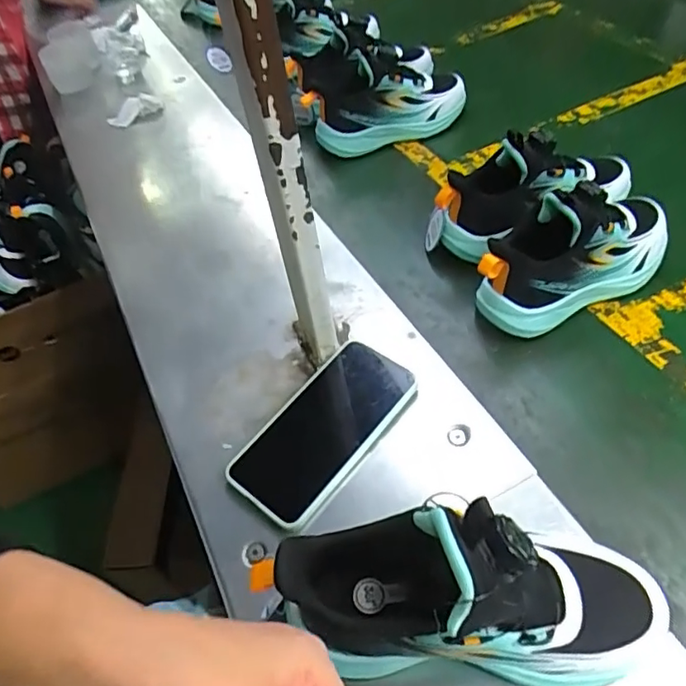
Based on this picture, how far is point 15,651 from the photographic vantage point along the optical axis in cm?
21.0

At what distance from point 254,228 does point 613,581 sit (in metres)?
0.499

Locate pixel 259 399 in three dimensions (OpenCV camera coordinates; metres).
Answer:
(-0.072, 0.049, 0.478)

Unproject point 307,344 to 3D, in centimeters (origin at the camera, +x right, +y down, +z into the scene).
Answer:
(-3.2, 0.1, 50.9)

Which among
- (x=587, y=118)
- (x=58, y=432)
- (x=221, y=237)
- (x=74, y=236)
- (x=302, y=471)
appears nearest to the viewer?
(x=302, y=471)

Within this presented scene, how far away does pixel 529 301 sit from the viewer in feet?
1.600

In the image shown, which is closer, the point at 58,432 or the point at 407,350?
the point at 407,350

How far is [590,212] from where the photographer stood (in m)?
0.459

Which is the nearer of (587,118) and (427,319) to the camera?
(427,319)

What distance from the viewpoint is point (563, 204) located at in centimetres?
46.1

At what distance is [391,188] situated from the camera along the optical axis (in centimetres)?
70.5

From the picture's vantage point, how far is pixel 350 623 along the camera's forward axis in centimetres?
29.3

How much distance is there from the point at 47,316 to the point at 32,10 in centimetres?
55.6

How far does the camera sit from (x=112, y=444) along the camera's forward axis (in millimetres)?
1083

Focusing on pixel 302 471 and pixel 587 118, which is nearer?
pixel 302 471

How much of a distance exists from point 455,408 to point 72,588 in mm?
305

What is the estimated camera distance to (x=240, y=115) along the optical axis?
854 millimetres

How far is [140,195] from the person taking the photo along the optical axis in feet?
2.331

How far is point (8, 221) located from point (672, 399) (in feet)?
3.078

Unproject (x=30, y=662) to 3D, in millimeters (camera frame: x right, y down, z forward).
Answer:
(-117, 120, 208)

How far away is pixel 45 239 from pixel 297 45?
1.676ft

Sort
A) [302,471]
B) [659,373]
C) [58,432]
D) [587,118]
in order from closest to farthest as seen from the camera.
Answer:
[302,471] → [659,373] → [587,118] → [58,432]

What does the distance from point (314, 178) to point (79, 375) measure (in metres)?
0.614
